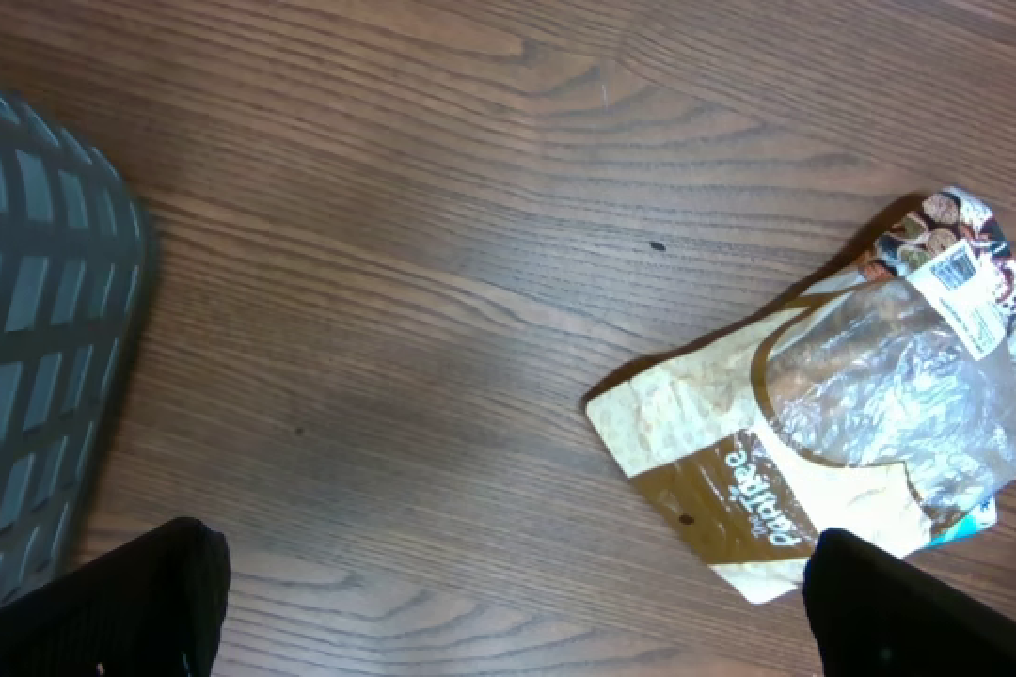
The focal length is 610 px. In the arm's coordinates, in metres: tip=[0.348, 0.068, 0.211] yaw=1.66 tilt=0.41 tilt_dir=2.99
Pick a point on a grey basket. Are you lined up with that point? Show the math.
Grey basket: at (31, 245)
Where the gripper would land: (466, 382)
Error right in the picture: about -0.136 m
Error up in the picture: about 0.056 m
Picture right, in the arm's axes = (cos(yaw), sin(yaw)) = (cos(1.66), sin(1.66)) = (-0.089, 0.996)
Picture up, in the arm's axes = (-sin(yaw), cos(yaw)) = (-0.996, -0.089)
Move = error right * picture right + error up * picture up = -0.136 * (-0.089, 0.996) + 0.056 * (-0.996, -0.089) = (-0.044, -0.140) m
New position = tip + move = (0.348, 0.068) + (-0.044, -0.140) = (0.304, -0.072) m
Length of the move = sqrt((-0.044)^2 + (-0.140)^2) = 0.147 m
Lined up (within 0.02 m)? 0.147 >= 0.02, so no
